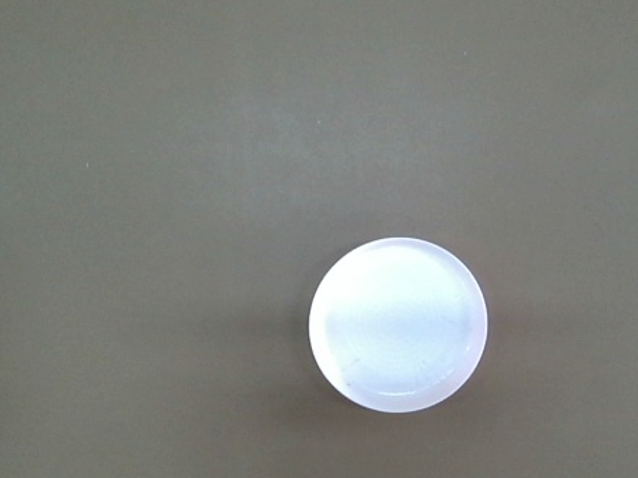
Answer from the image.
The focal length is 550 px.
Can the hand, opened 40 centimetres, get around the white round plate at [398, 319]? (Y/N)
Y

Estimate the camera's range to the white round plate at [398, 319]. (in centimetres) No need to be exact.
approximately 59 centimetres

